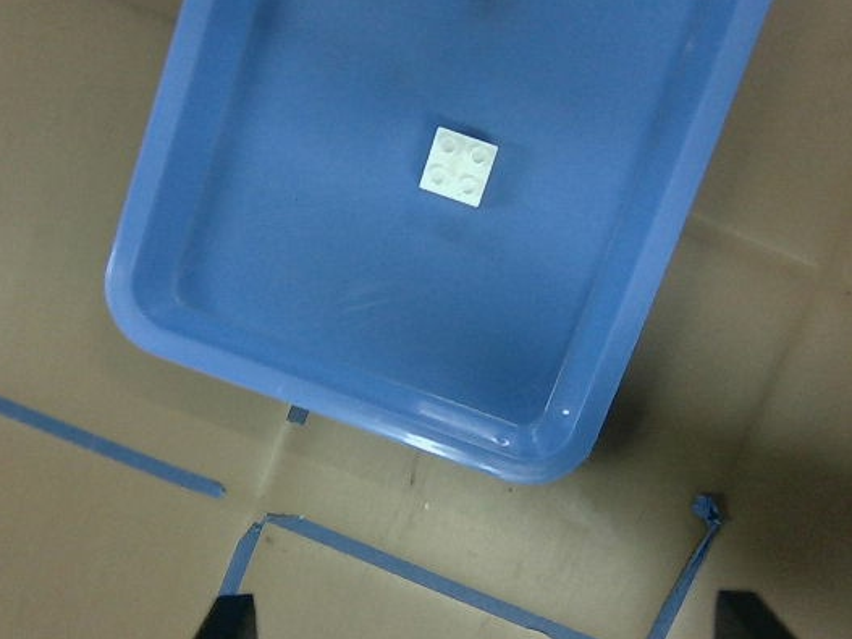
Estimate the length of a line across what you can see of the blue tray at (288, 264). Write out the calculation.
Actual span ≈ 26.4 cm
Opposite edges: (171, 45), (681, 223)
Span in pixels = √((681 − 171)² + (223 − 45)²) = 540 px
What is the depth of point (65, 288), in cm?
41.8
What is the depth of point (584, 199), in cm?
39.8
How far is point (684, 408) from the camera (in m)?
0.415
